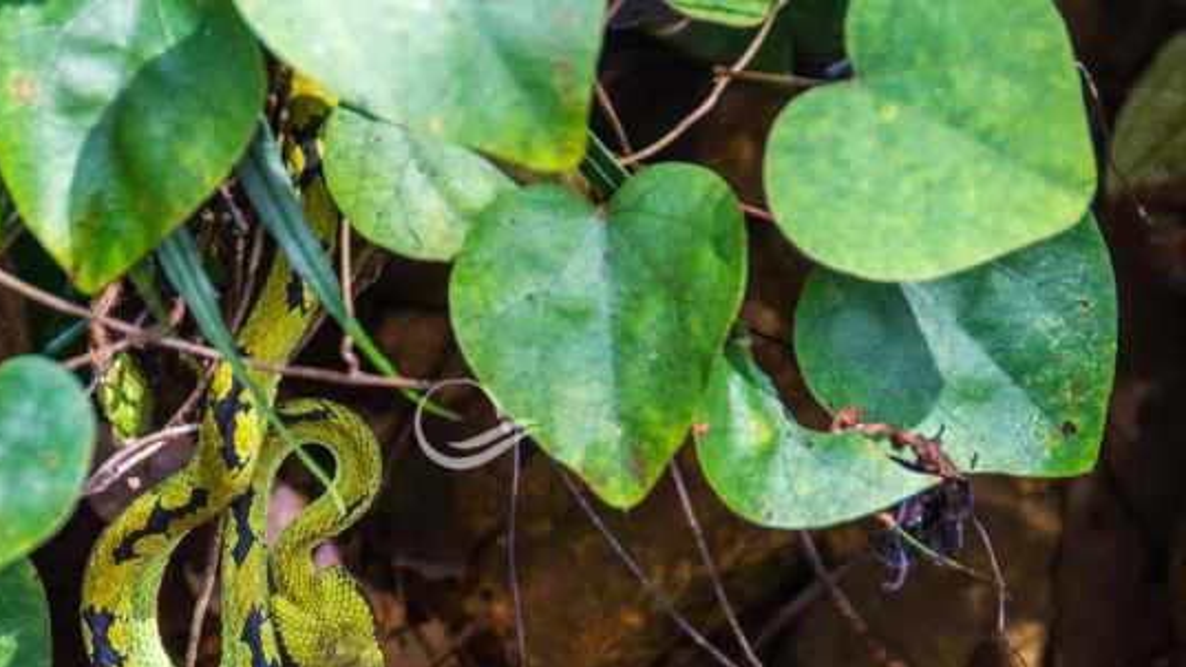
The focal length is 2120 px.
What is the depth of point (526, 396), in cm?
48.3
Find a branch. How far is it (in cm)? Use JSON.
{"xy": [157, 336], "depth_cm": 49.1}
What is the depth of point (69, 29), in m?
0.470
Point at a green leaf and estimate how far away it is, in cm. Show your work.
Location: (601, 314)
Endpoints: (562, 460), (650, 168)
Apparent span = √((650 - 562)² + (460 - 168)²) = 305 px
Actual span ≈ 7.0 cm
Distance from the camera = focal length × actual span / apparent span = 2120 × 7.0 / 305 = 48.7 cm
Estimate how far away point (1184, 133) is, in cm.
67.9
